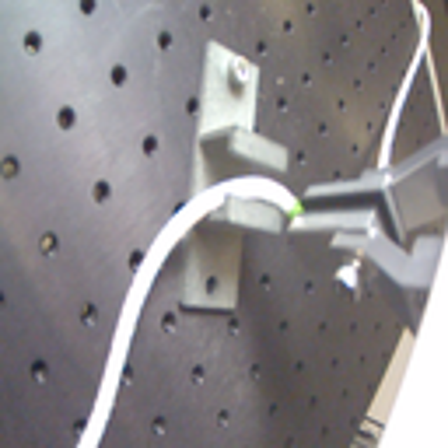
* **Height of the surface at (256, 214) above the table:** 27 millimetres.
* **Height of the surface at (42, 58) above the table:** 0 millimetres.
